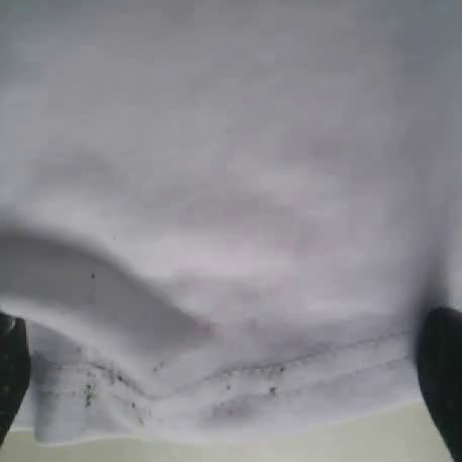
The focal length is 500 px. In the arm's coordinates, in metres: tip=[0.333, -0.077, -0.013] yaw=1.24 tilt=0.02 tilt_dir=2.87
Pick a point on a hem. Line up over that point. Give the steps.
Hem: pixel (256, 386)
Going straight down, the gripper lands at: (222, 326)
Error right in the picture ≈ 0.008 m
Error up in the picture ≈ -0.015 m
Picture right, in the arm's axes = (cos(yaw), sin(yaw)) = (cos(1.24), sin(1.24)) = (0.325, 0.946)
Picture up, in the arm's axes = (-sin(yaw), cos(yaw)) = (-0.946, 0.325)
Move = error right × picture right + error up × picture up = 0.008 × (0.325, 0.946) + (-0.015) × (-0.946, 0.325) = (0.017, 0.003) m
Target = tip + move = (0.333, -0.077) + (0.017, 0.003) = (0.350, -0.074) m
Length of the move = √(0.017² + 0.003²) = 0.017 m
Lined up before the move (within 0.02 m)? 0.017 < 0.02, so yes
